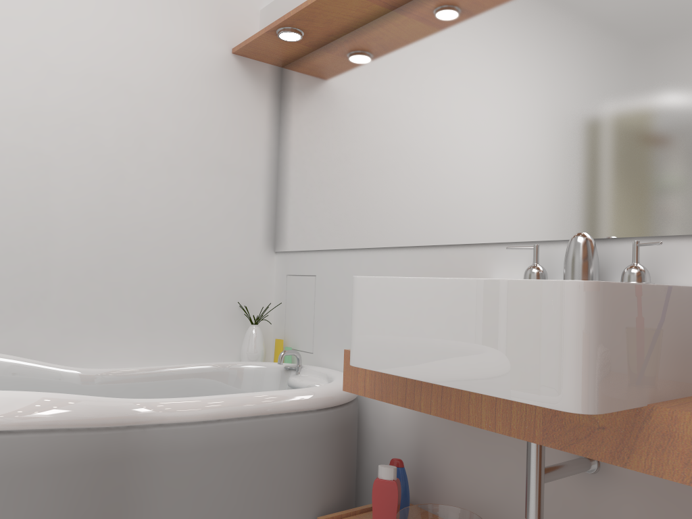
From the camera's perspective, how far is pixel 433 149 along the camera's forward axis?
202 cm

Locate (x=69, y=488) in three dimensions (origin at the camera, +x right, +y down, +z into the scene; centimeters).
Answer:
(-63, 53, 137)

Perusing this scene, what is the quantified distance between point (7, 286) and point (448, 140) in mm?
1647

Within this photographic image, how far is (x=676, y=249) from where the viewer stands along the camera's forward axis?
1386mm

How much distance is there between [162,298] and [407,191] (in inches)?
44.7

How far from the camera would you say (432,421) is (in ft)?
6.48

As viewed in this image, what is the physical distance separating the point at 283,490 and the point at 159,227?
124 centimetres

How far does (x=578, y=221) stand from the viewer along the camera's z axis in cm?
158

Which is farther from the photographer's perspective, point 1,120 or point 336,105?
point 336,105

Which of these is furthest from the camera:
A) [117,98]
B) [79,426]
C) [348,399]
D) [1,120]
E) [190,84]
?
[190,84]

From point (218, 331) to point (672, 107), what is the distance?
1.95 metres

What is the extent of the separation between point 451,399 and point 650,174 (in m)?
0.72

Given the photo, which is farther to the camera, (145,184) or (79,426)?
(145,184)

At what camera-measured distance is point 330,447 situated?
191 centimetres

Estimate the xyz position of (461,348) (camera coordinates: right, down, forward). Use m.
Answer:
(0.23, 0.17, 1.17)

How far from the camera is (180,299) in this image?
2.55 m

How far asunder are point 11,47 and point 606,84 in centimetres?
202

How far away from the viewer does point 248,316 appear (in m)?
2.65

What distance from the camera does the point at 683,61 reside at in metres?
1.39

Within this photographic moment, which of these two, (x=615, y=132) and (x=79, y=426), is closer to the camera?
(x=79, y=426)

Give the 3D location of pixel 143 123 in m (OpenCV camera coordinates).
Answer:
(-0.83, -0.56, 2.47)

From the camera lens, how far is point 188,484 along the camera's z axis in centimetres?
164

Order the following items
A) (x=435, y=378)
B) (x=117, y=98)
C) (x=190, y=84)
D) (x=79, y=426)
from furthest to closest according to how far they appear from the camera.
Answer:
(x=190, y=84)
(x=117, y=98)
(x=79, y=426)
(x=435, y=378)
